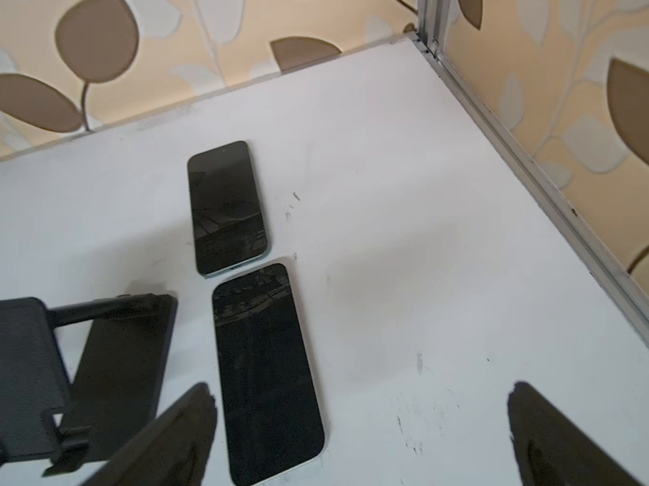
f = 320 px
### Please work out how wide the pale-edged phone is. Use cm.
7.2

### Is the empty black stand nearer to the camera than the pale-edged phone, or the other way round?
empty black stand

